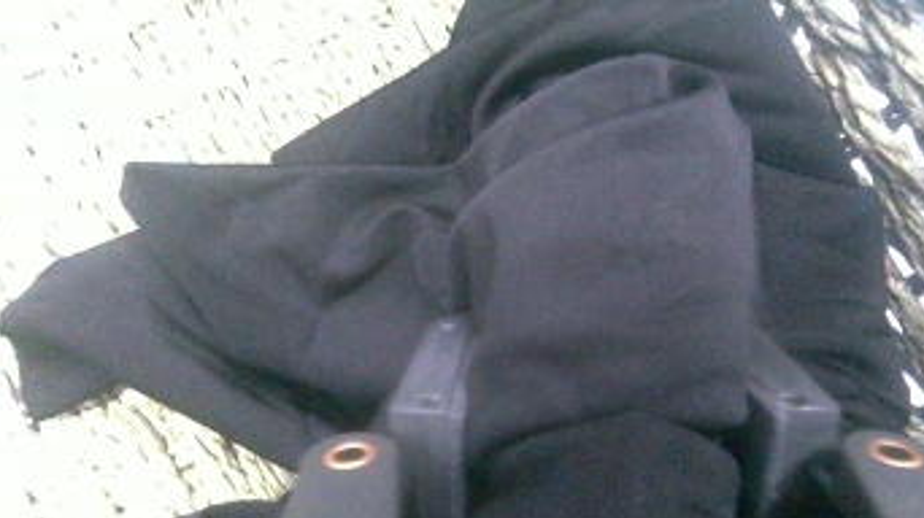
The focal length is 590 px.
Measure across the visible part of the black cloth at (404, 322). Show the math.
True span ≈ 16.7 cm
Edges: (1, 322), (884, 322)
Span in pixels = 884 - 1 = 883 px
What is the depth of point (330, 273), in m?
0.113
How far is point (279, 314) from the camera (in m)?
0.112
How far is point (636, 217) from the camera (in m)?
0.082
